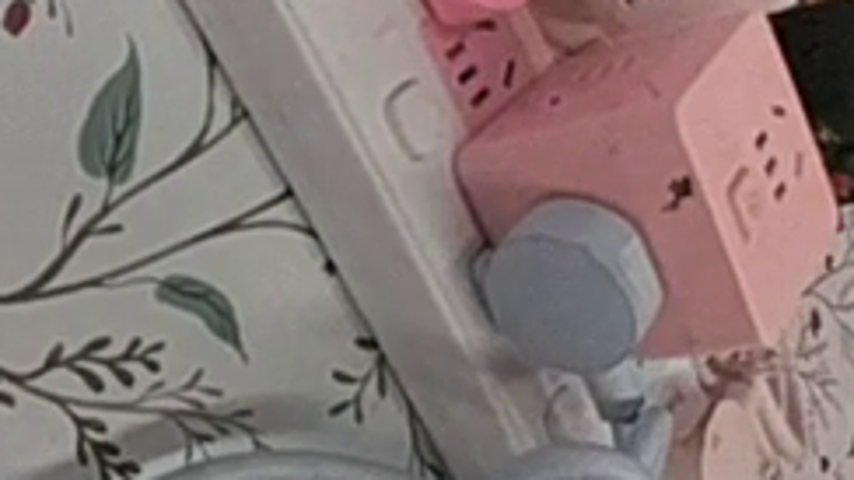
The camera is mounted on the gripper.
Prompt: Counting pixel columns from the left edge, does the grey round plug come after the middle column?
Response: Yes.

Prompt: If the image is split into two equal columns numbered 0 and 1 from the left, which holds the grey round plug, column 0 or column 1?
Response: Column 1.

